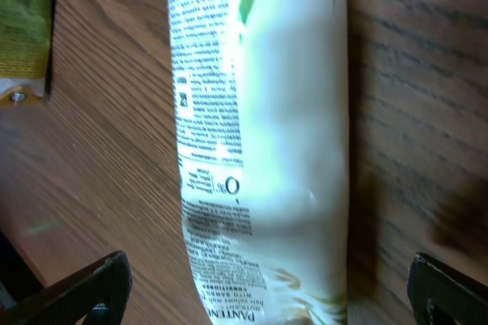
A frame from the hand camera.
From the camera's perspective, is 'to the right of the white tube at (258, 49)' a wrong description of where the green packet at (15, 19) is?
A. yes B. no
A.

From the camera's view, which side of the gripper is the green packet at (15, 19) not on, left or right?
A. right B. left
A.

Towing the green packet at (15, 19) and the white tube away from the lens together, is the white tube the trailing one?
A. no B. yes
B.

